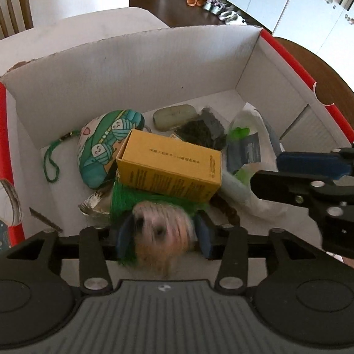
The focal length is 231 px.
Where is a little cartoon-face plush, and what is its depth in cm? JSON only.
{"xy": [158, 232], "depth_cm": 13.6}
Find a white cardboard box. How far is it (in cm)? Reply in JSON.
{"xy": [135, 57], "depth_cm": 19.2}
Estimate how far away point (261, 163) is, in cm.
19.0
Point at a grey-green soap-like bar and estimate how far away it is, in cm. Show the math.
Location: (173, 112)
Endpoints: (153, 123), (196, 110)
Size in the image = √((196 − 153)² + (123 − 110)²) = 45 px
True size ≈ 5.1 cm
Depth = focal length × true size / size in the image = 231 × 5.1 / 45 = 26.2 cm
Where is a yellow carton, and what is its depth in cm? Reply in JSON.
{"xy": [169, 169], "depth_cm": 15.0}
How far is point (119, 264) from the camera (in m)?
0.18
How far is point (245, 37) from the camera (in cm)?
22.3
